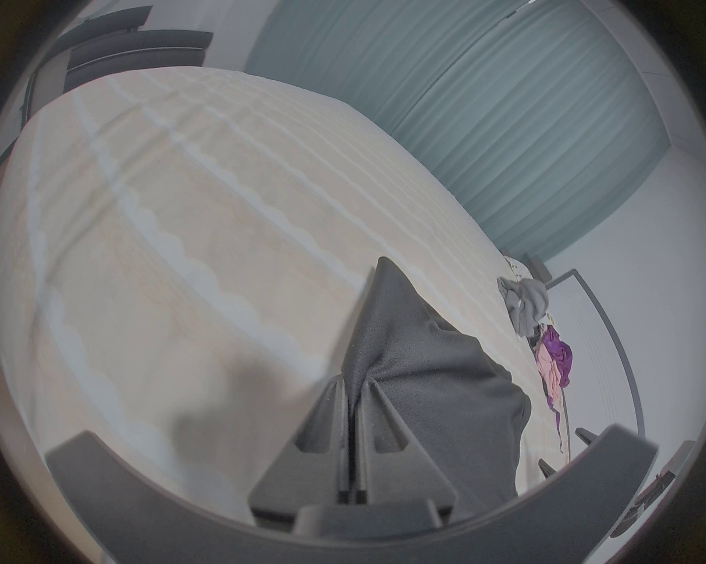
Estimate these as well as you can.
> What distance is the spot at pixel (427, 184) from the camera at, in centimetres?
62.8
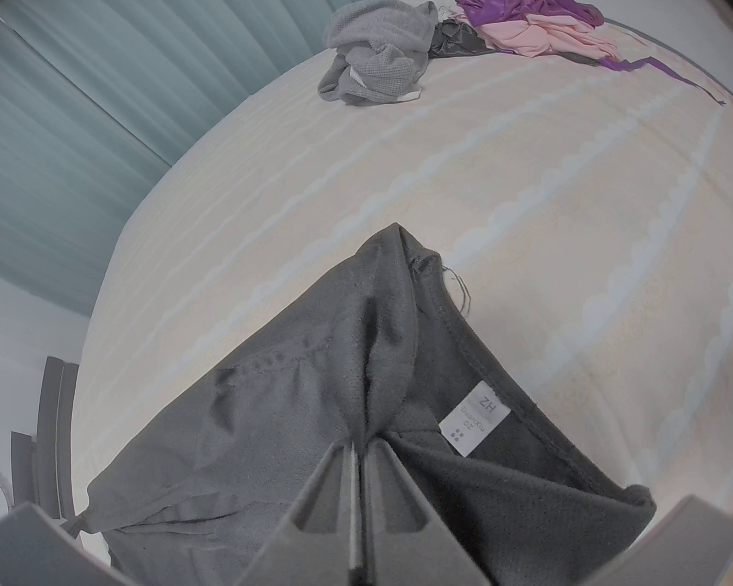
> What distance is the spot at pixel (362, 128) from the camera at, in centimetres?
24.3
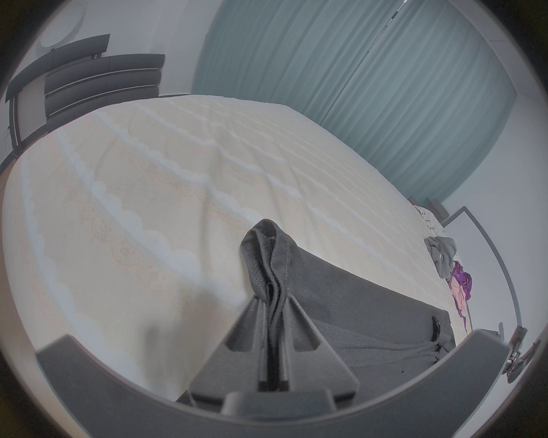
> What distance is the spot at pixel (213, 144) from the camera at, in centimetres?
20.0
